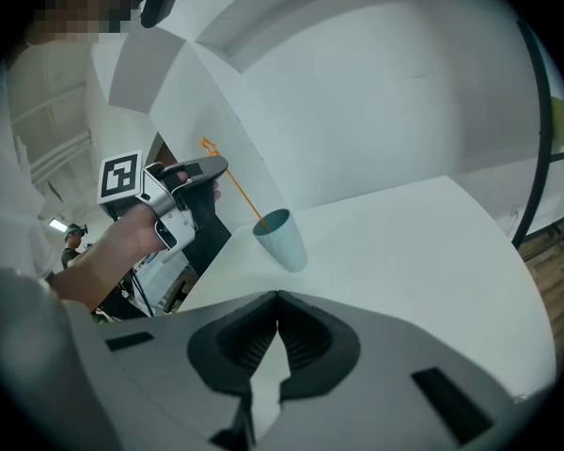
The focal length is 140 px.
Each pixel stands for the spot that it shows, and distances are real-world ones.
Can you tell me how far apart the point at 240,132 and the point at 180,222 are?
347 millimetres

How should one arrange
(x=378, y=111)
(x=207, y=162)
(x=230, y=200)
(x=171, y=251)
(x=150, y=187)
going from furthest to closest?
(x=230, y=200), (x=378, y=111), (x=207, y=162), (x=171, y=251), (x=150, y=187)

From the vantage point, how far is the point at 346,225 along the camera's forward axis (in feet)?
1.074

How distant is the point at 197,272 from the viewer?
887 mm

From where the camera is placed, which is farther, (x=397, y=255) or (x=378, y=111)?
(x=378, y=111)

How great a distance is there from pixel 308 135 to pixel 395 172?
0.261 meters

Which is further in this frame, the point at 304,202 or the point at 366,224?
the point at 304,202

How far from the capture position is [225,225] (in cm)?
70.7

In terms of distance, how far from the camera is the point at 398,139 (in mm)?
269

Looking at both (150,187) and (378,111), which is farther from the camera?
(378,111)

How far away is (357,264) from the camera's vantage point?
0.777 feet

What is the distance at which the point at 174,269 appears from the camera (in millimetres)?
934

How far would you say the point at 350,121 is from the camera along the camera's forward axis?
0.287 meters

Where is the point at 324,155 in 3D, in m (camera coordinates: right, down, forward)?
(0.119, -0.195, 0.363)

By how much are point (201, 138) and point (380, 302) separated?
65.7cm

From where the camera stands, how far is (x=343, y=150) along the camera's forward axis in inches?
13.33

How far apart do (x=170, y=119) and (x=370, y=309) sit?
82.3 cm

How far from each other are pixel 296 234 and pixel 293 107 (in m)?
0.324

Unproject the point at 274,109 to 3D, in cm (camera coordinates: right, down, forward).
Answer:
(-1.8, -31.2, 31.8)

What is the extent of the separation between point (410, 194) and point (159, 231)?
0.521 metres

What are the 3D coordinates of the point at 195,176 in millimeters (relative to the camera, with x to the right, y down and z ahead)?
(-126, -72, 180)

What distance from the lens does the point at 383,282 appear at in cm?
18.9

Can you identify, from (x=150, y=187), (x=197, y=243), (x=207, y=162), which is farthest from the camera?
(x=197, y=243)
